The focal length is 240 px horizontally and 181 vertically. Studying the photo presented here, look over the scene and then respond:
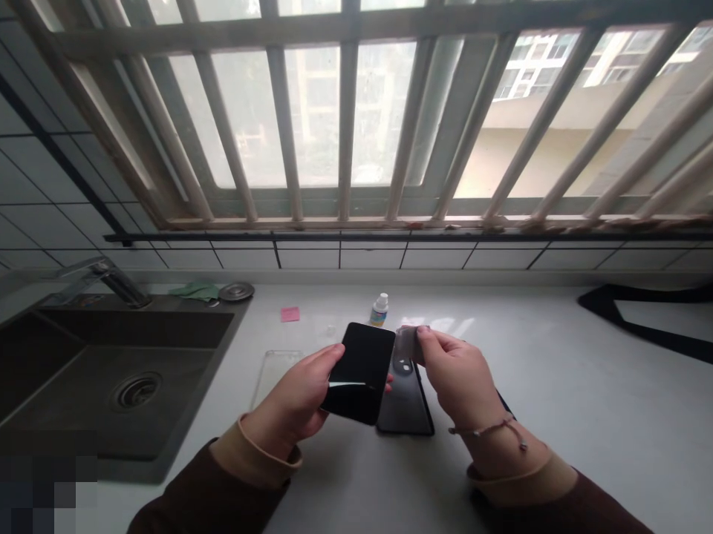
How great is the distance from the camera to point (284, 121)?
0.376m

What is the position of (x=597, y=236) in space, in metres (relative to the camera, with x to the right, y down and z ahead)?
(0.491, -0.083, 0.580)

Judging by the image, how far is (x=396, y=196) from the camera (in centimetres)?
49.4

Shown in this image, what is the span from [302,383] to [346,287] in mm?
371

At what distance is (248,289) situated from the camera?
57.1 cm

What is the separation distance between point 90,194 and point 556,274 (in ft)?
3.439

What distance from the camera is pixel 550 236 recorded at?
22.57 inches

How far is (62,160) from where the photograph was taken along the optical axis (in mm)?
362

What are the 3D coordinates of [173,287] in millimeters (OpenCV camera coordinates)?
(-467, 69, 543)

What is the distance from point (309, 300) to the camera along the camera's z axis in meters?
0.557

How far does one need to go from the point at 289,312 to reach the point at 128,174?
0.480 m

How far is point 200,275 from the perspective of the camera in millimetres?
567

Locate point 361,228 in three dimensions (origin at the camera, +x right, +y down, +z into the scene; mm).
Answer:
(8, -111, 528)

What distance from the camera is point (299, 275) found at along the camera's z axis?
597 mm

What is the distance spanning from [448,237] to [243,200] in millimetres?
451

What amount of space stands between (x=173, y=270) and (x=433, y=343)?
2.050 feet

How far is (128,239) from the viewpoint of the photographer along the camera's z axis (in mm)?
478

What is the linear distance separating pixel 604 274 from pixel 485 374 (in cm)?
55.5
